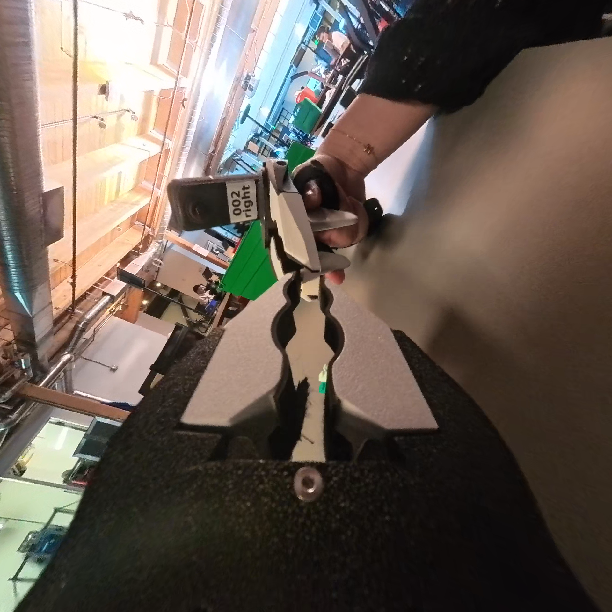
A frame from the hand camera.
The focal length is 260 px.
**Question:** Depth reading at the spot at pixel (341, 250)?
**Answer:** 12.3 in

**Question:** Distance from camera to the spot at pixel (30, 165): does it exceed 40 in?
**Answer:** yes

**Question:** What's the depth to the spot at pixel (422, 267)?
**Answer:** 6.7 in

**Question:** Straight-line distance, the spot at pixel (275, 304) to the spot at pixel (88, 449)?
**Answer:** 88.4 in

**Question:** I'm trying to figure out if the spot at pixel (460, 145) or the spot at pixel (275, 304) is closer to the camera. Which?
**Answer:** the spot at pixel (275, 304)

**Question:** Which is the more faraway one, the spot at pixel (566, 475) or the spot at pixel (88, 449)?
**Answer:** the spot at pixel (88, 449)

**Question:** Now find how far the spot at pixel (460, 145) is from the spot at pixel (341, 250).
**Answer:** 5.9 in

